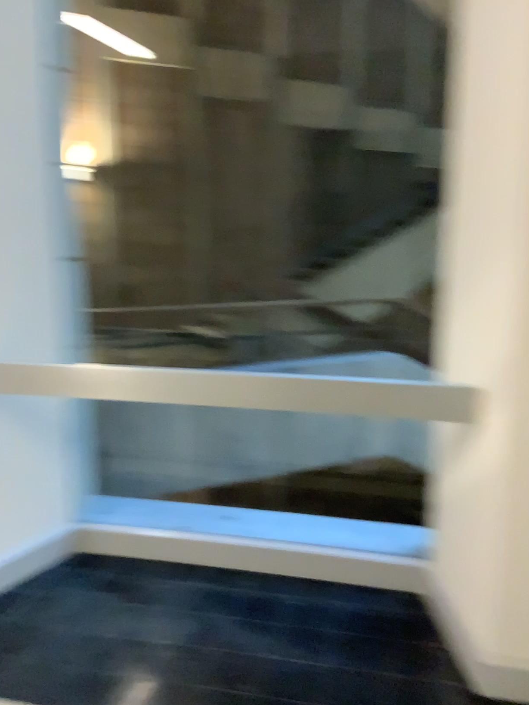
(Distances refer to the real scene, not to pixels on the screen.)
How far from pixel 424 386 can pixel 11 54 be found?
1.98 meters

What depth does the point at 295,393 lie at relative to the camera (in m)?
2.36

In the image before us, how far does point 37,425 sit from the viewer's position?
2943 millimetres

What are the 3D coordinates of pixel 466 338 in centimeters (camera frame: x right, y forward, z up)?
(67, 228, 5)

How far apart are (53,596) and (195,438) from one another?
206 cm

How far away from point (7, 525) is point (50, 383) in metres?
0.70

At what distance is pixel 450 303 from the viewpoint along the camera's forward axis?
243cm

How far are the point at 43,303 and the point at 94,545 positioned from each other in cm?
111

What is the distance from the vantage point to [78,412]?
3463mm

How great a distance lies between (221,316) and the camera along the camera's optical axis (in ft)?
15.5

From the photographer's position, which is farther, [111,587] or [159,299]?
[159,299]

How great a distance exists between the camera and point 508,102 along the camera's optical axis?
1.93 metres

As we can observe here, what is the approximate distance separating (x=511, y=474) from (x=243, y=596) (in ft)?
4.00

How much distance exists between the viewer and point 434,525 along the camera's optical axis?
2.97 meters

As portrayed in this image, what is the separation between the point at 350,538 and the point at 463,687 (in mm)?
849

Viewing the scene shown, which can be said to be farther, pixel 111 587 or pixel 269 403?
pixel 111 587

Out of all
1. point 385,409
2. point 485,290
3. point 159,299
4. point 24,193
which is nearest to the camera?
point 485,290

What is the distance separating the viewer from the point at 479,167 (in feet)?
7.08

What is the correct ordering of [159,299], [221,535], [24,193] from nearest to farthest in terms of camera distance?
[24,193] → [221,535] → [159,299]

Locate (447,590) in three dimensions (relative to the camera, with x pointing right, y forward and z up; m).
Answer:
(0.64, 2.39, -0.83)

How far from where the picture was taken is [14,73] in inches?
105

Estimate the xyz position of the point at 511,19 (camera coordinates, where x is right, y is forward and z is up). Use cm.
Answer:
(68, 191, 92)

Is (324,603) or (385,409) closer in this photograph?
(385,409)
